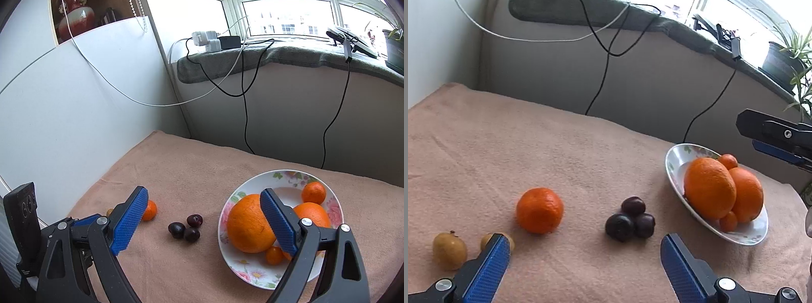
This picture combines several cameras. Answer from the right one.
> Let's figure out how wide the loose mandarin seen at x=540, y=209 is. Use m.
0.040 m.
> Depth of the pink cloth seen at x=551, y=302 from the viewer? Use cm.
15.6 cm.
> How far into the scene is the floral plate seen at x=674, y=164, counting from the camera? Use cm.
29.9 cm.
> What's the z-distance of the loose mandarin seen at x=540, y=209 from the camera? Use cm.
18.5 cm.
